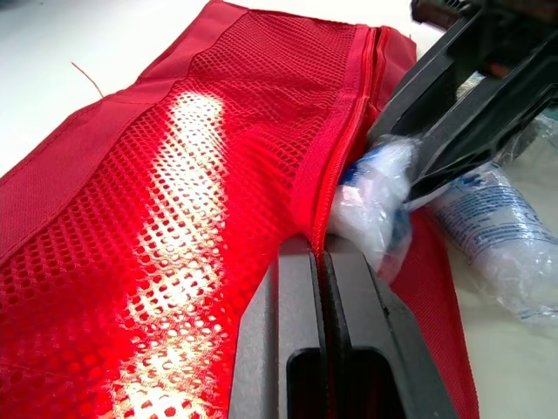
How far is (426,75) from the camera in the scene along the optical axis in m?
0.122

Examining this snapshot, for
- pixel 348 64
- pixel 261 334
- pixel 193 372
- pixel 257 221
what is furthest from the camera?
pixel 348 64

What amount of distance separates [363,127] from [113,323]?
0.108 m

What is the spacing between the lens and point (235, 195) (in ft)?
0.433

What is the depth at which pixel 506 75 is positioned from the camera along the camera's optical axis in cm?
10.8

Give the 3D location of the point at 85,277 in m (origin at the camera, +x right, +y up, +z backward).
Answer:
(-0.065, -0.022, -0.112)

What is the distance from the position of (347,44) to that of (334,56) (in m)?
0.015

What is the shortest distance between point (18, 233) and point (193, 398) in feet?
0.309

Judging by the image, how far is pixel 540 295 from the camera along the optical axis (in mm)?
111

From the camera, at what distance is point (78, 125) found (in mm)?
174

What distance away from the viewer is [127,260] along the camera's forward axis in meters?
0.115

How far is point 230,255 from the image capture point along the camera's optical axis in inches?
4.42

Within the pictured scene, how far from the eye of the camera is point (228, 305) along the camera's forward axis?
10.1 centimetres

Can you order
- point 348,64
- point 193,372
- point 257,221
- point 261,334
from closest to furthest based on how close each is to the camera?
point 261,334 → point 193,372 → point 257,221 → point 348,64

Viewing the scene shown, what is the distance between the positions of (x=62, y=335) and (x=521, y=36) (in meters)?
0.176

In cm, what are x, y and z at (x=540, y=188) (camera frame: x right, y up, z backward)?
(12.7, 1.1, -16.4)

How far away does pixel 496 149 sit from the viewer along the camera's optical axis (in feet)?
0.355

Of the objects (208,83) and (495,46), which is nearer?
(495,46)

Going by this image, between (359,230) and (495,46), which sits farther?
(495,46)

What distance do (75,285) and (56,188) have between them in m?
0.055

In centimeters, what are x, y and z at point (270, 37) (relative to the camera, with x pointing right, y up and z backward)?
(-0.7, 11.2, -21.9)

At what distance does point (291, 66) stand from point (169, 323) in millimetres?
151

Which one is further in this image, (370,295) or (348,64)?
(348,64)
